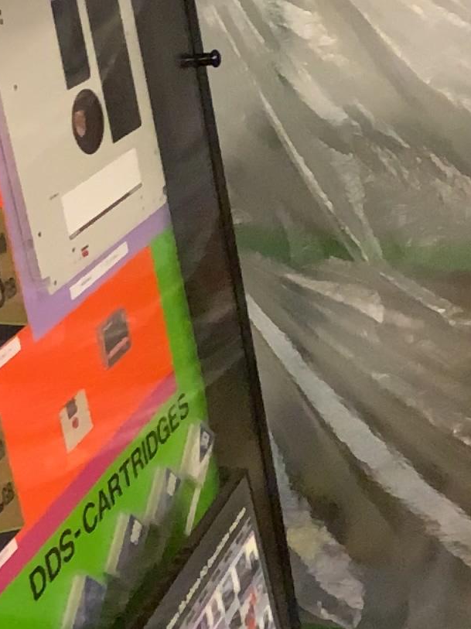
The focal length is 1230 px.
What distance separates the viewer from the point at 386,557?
2118 mm

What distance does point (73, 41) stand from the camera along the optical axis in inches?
56.5

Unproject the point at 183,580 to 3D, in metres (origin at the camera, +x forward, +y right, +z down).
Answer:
(1.50, -0.06, 0.31)

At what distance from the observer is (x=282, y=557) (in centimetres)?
189

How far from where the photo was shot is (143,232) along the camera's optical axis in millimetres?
1631

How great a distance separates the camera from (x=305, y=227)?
1.90 meters

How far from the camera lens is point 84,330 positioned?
59.2 inches

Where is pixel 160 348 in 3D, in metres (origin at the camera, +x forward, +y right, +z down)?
(1.71, -0.10, 0.05)

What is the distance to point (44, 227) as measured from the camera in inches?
55.0

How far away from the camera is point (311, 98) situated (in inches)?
70.8

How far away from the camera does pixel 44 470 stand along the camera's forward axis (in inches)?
56.3
